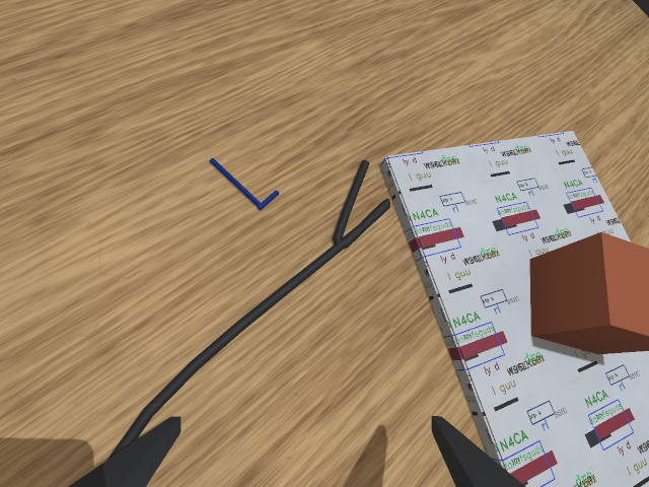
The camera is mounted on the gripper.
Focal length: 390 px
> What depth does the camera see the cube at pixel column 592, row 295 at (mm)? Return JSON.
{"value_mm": 187}
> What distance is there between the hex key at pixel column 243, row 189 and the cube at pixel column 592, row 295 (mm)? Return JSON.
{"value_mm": 180}
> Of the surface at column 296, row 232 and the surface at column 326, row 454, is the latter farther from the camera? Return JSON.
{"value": false}
